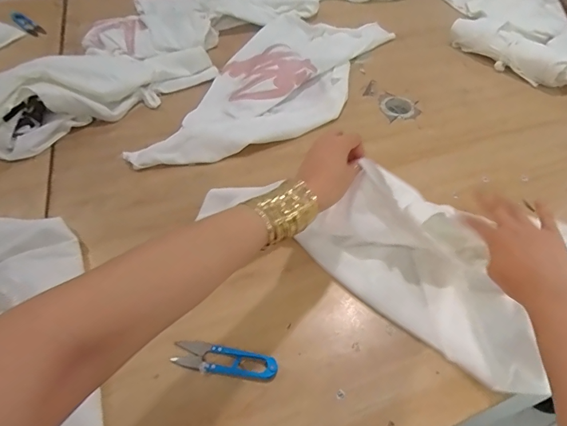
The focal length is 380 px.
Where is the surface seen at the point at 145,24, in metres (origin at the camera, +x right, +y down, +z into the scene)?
(-0.275, -0.387, 0.801)

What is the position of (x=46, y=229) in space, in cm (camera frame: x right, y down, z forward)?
(-30.1, 1.9, 54.2)

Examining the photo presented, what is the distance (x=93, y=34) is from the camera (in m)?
0.797

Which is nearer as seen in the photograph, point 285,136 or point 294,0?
point 285,136

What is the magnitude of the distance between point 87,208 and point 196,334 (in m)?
0.278

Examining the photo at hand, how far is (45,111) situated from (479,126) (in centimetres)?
78.2

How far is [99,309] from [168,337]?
23.3cm

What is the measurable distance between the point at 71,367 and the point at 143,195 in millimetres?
401

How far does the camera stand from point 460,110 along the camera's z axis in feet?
2.286

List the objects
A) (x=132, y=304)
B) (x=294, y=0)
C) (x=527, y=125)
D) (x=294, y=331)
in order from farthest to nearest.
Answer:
(x=294, y=0)
(x=527, y=125)
(x=294, y=331)
(x=132, y=304)

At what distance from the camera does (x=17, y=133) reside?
0.676 meters

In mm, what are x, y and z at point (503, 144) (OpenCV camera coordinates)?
(398, -124, 628)

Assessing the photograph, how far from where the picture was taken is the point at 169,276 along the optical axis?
288mm

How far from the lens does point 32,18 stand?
3.262 feet

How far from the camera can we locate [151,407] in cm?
43.0

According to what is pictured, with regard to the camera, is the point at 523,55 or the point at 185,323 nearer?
the point at 185,323

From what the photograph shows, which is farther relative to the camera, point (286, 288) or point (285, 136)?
point (285, 136)

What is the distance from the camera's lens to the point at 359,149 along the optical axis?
1.514ft

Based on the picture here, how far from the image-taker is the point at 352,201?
49.4cm

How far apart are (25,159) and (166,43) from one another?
0.324 metres

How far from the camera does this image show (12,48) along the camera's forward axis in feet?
2.904

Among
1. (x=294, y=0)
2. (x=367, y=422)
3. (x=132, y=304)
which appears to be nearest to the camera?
(x=132, y=304)

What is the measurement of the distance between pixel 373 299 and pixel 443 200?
210mm
